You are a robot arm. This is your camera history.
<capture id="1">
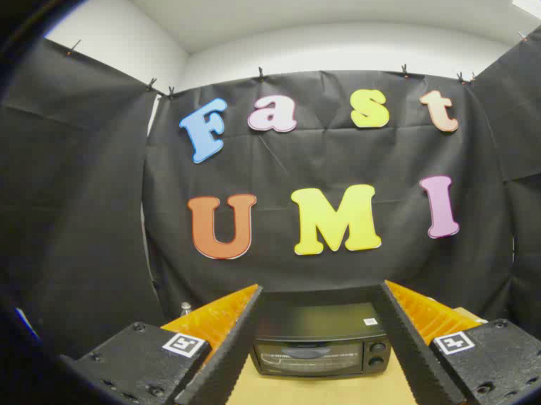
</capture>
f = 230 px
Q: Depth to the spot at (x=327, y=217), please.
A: Around 878 mm
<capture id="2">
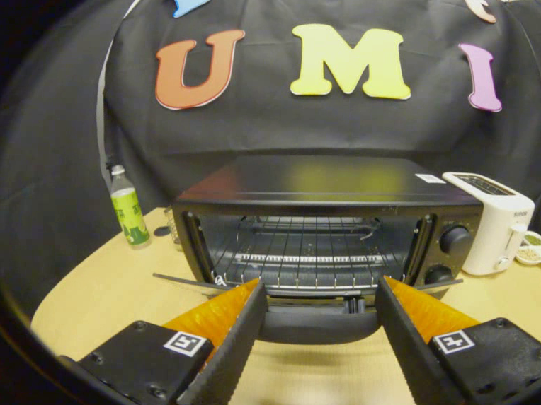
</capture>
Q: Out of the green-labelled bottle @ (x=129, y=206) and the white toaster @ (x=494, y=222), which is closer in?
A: The white toaster
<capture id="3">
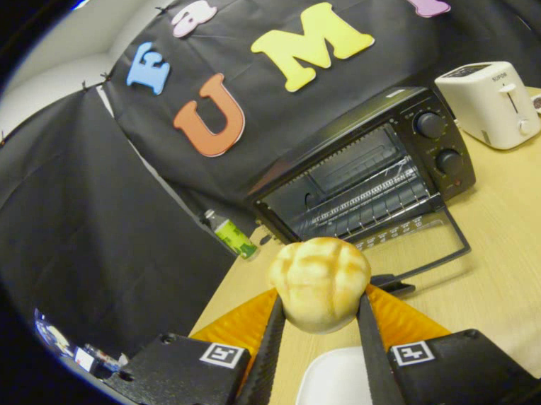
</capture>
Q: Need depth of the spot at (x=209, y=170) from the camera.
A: Around 878 mm
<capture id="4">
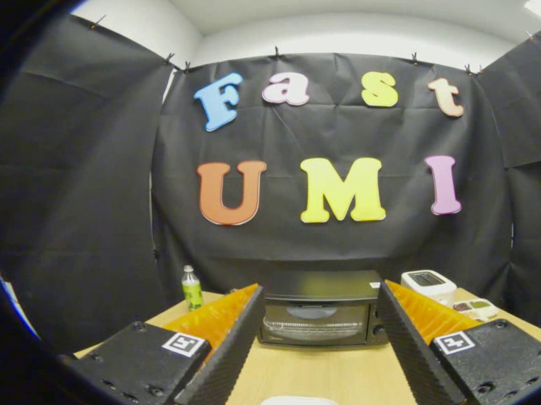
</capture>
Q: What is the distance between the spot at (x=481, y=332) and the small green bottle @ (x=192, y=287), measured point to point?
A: Around 728 mm
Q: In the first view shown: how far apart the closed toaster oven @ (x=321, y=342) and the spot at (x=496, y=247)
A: Around 967 mm
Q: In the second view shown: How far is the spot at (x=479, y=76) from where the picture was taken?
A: Around 369 mm
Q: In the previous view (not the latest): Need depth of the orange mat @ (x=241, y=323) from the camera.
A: Around 95 mm
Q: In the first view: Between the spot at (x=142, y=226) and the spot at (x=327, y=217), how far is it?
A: Around 856 mm
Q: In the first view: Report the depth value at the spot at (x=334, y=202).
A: Around 889 mm
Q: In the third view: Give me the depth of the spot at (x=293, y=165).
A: Around 322 mm
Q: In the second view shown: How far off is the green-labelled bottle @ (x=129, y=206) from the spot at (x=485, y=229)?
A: Around 651 mm
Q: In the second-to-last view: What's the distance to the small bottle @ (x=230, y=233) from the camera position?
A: Around 624 mm
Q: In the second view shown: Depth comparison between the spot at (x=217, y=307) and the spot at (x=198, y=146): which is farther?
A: The spot at (x=198, y=146)
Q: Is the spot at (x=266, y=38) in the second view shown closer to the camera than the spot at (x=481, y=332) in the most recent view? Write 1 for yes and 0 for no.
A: 0
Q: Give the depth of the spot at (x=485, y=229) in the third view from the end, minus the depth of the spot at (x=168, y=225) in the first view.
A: -723 mm
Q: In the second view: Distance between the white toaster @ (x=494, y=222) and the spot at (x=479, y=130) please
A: Around 501 mm
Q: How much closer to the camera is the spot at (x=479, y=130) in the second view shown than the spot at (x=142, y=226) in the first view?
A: 513 mm
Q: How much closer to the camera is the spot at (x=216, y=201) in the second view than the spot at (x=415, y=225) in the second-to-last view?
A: 90 mm
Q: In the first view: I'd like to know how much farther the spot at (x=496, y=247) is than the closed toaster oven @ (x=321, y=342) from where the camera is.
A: Around 232 mm
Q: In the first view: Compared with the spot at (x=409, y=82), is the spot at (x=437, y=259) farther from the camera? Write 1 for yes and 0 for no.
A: 0
